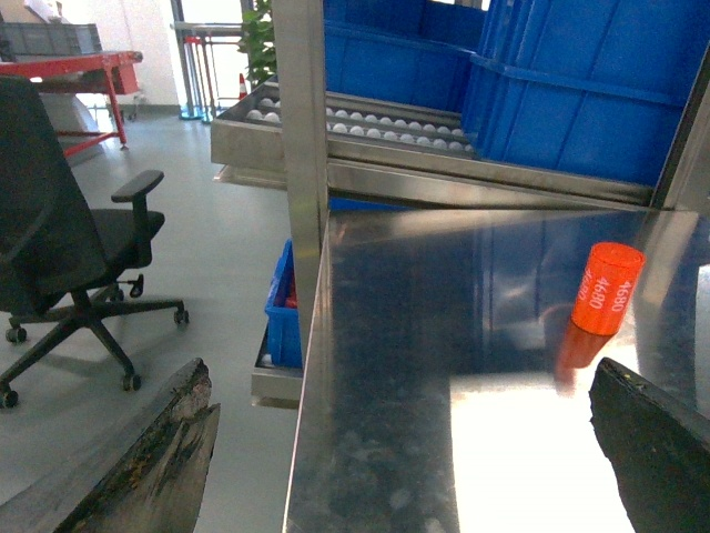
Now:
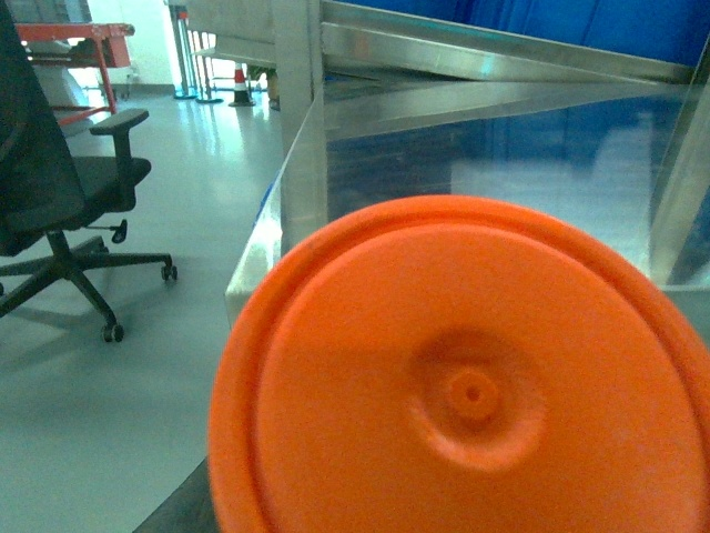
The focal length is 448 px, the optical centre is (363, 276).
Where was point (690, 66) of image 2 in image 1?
[650, 186]
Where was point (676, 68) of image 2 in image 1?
[637, 189]
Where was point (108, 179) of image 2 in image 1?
[126, 238]
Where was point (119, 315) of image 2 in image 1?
[135, 363]
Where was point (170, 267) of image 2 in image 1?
[182, 311]
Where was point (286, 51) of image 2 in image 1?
[296, 187]
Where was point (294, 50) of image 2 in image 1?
[303, 186]
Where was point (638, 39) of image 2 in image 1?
[605, 162]
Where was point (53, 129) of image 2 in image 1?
[78, 199]
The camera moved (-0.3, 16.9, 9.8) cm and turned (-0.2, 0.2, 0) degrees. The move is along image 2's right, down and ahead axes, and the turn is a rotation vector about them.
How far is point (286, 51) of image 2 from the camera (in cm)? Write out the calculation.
Same point in image 1: (296, 187)
Lens distortion: small
Without the rotation = (296, 187) rotated by (0.2, -0.2, 0) degrees = (294, 185)
Disparity in y = 185 - 51 = 134 px
Pixels from centre = 185 - 276 = -91 px
Depth = (focal length * move down - pixels from centre * move ahead) / disparity = (448 * 16.9 - (-91) * 9.8) / 134 = (7571.2 - (-891.8)) / 134 = 8463 / 134 = 63.2 cm
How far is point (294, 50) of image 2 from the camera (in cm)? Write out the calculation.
Same point in image 1: (303, 186)
Lens distortion: small
Without the rotation = (303, 186) rotated by (0.2, -0.2, 0) degrees = (301, 184)
Disparity in y = 184 - 50 = 134 px
Pixels from centre = 184 - 276 = -92 px
Depth = (focal length * move down - pixels from centre * move ahead) / disparity = (448 * 16.9 - (-92) * 9.8) / 134 = (7571.2 - (-901.6)) / 134 = 8472.8 / 134 = 63.2 cm
